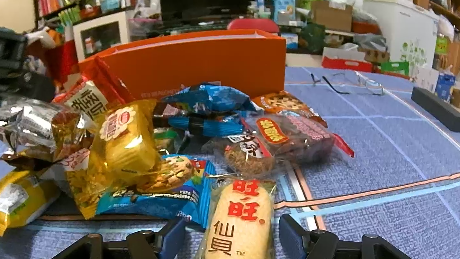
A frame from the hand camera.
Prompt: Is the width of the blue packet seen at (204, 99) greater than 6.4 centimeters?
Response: nope

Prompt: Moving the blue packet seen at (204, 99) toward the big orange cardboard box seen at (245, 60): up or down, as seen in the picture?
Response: up

